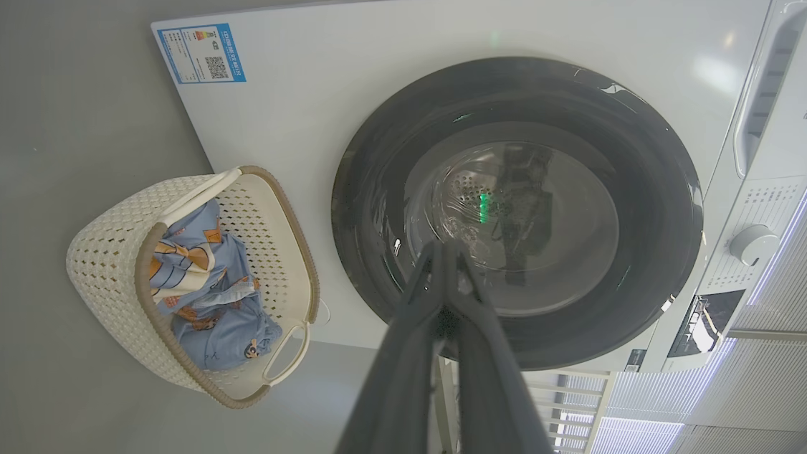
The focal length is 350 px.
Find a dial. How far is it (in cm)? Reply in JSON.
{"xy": [754, 244], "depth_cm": 42.1}
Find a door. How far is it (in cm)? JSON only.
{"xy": [368, 209], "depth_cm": 45.5}
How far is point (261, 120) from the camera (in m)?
0.442
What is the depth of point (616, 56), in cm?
35.1
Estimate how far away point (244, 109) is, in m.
0.438
